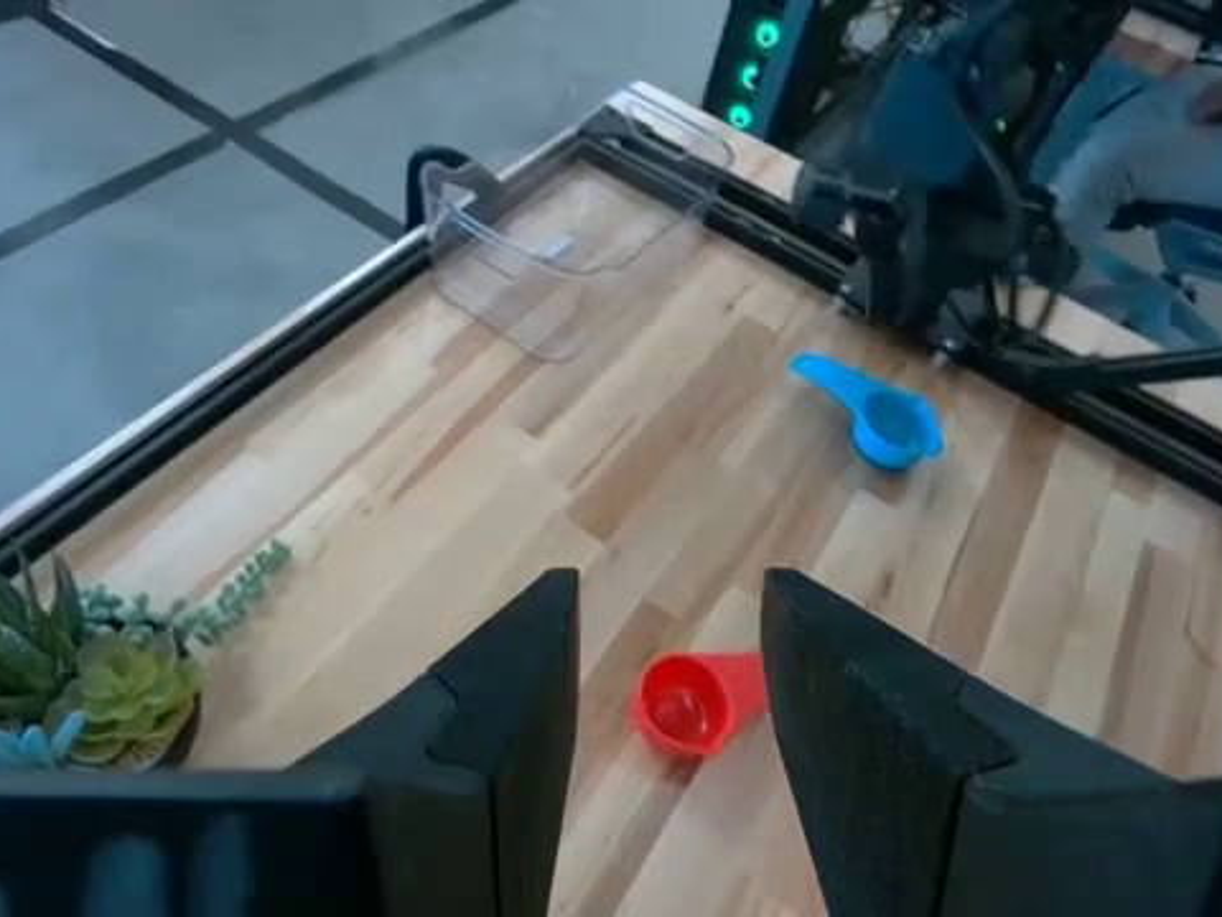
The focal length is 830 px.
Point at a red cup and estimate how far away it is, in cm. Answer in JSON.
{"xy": [698, 691], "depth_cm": 51.8}
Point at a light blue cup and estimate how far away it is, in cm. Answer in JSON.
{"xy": [897, 421], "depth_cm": 67.7}
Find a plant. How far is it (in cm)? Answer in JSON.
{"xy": [133, 691], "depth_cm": 39.8}
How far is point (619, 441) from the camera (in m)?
0.646
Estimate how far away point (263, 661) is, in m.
0.496
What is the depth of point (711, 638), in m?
0.559
